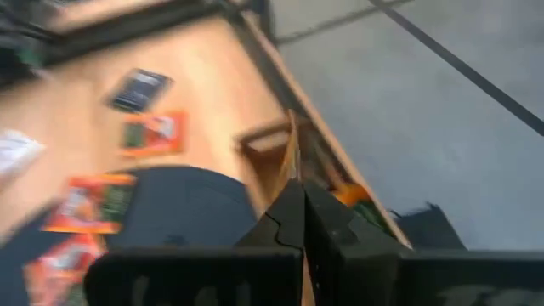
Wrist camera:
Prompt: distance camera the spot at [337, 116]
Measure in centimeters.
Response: approx. 135.2 centimeters

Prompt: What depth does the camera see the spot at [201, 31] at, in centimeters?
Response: approx. 46.4 centimeters

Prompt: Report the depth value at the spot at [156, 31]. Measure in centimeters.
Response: approx. 47.0 centimeters

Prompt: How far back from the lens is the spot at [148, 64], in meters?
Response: approx. 0.429 meters

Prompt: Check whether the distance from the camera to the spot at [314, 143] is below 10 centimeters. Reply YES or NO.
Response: NO

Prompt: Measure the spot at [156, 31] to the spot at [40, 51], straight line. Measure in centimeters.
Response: approx. 18.3 centimeters

